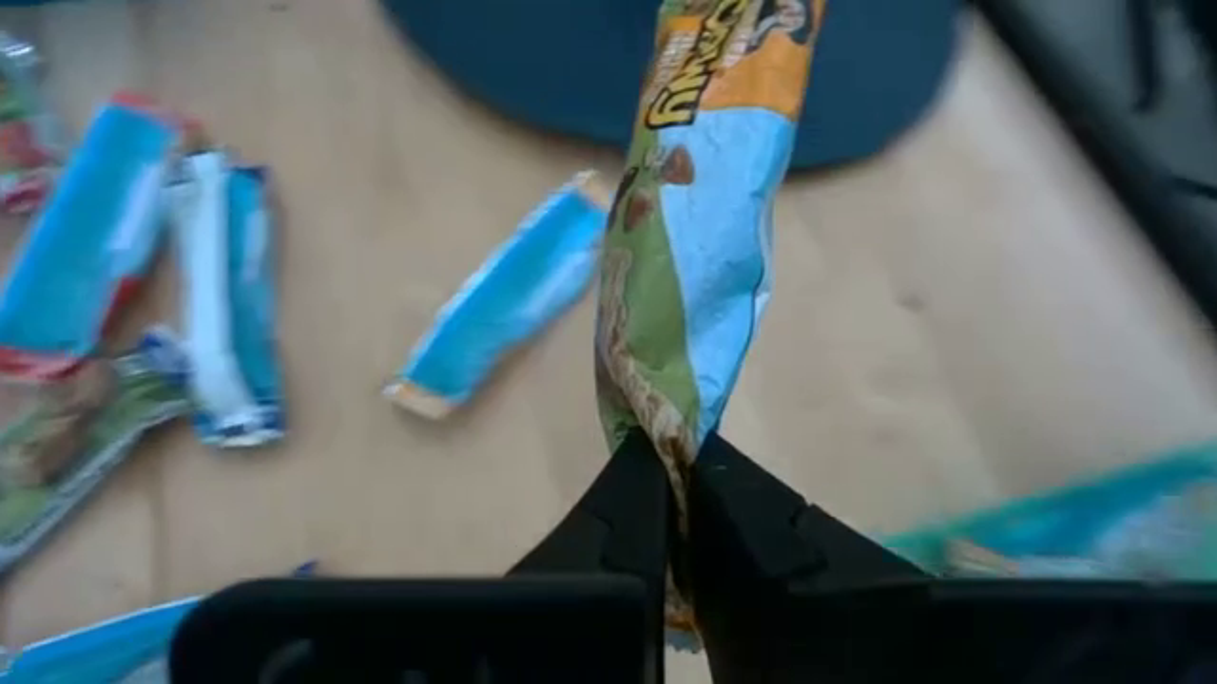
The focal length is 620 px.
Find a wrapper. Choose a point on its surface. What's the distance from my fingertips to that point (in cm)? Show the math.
Where the fingertips would meet: pixel (672, 451), depth ≈ 10.9 cm
Wrapper: pixel (691, 219), depth ≈ 10.0 cm
Forward = object depth − fingertip depth = 10.0 − 10.9 = -0.9 cm
Right of the fingertips ≈ 0.2 cm
Down from the fingertips ≈ -3.9 cm
Straight-line distance = √(forward² + right² + down²) = √((-0.9)² + 0.2² + (-3.9)²) = 4.0 cm
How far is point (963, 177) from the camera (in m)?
0.342
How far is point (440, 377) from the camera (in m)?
0.239
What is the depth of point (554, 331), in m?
0.273
